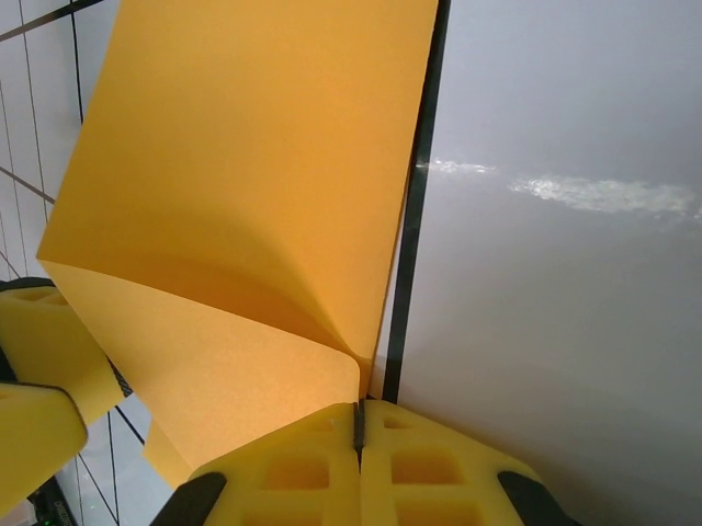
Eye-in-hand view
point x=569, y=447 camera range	3 in
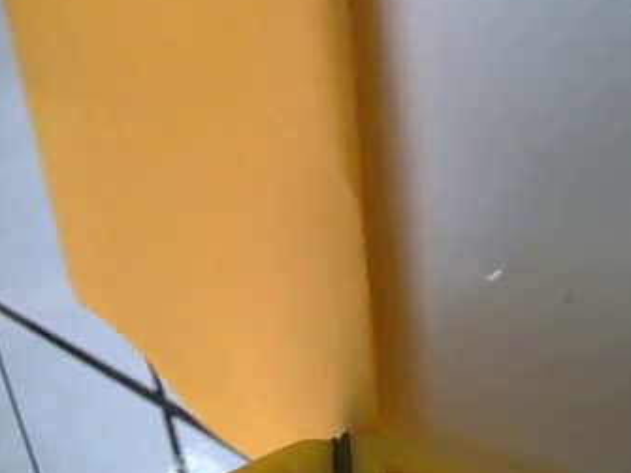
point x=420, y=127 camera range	3 in
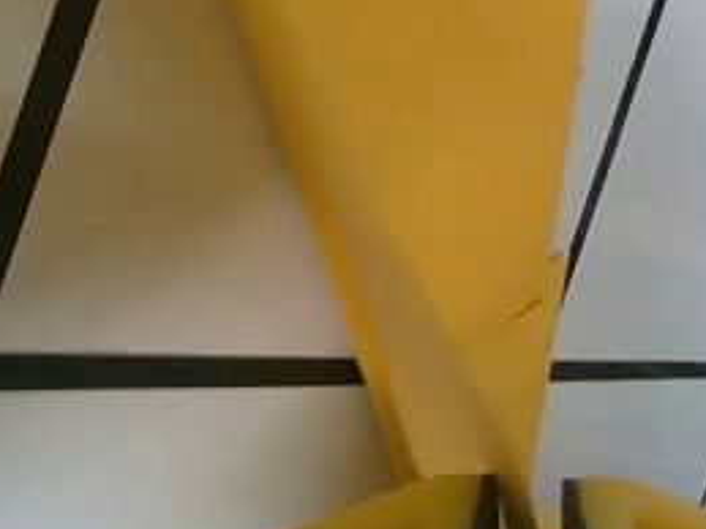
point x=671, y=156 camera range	7 in
